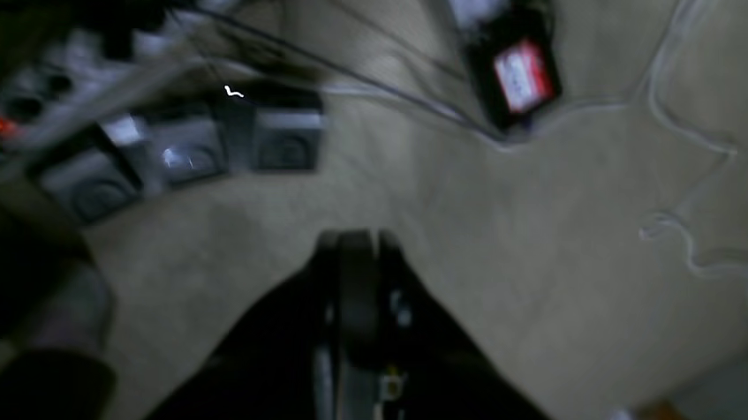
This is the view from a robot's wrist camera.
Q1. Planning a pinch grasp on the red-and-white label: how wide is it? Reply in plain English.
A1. The width across the red-and-white label works out to 6.0 cm.

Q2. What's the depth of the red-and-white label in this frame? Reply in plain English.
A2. The camera is separated from the red-and-white label by 61.1 cm.

